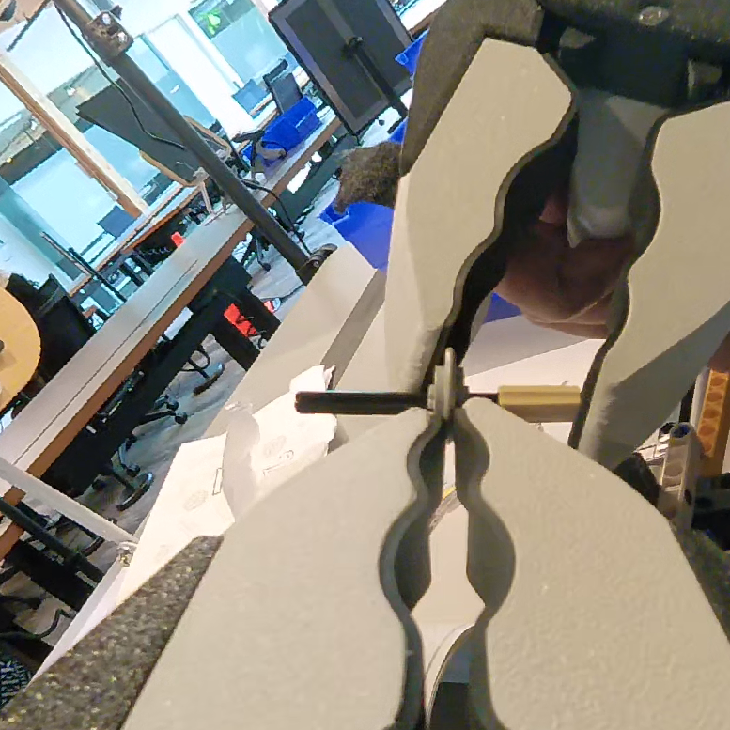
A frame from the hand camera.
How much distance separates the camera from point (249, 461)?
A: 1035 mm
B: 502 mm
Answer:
B
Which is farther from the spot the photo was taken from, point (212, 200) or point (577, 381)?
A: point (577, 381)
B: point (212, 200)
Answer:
B
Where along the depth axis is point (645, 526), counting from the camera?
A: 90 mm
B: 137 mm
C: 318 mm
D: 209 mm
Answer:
A
